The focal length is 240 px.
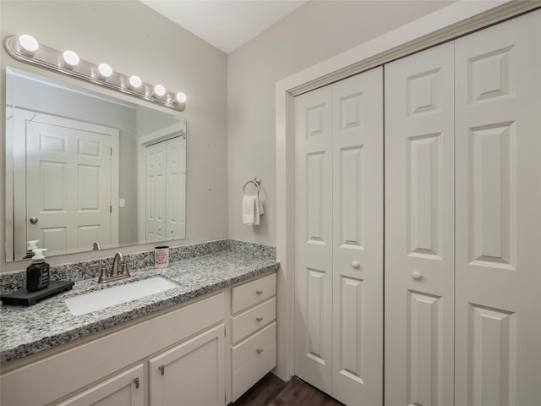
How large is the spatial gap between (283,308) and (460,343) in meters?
0.93

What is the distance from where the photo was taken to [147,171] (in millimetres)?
1554

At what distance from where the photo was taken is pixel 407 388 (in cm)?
120

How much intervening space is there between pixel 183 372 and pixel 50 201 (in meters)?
1.05

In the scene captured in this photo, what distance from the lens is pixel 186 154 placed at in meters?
1.74

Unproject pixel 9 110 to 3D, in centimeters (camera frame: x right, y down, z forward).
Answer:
(-117, -42, 108)

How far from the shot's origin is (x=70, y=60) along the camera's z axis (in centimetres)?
121

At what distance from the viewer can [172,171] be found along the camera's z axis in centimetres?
166

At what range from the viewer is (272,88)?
1.70 meters

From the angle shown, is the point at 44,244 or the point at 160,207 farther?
the point at 160,207

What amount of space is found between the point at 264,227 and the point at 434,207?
1056 mm

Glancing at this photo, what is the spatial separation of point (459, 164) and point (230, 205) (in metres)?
1.52

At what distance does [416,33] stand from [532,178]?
2.54ft

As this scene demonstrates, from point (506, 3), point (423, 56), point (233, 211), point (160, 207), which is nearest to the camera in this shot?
point (506, 3)

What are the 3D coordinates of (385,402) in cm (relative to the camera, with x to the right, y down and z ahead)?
(61, 105, 127)

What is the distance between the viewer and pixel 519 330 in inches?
36.9

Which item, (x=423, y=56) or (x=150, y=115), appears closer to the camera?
(x=423, y=56)

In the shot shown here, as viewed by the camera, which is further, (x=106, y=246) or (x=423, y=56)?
(x=106, y=246)

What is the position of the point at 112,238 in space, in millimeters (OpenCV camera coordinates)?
(-921, 209, 1396)

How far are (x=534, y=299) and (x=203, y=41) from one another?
7.83 feet

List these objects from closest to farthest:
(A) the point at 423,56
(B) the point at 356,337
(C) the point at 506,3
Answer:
(C) the point at 506,3 < (A) the point at 423,56 < (B) the point at 356,337

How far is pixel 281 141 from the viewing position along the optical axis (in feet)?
5.19

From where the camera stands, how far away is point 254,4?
1519 mm
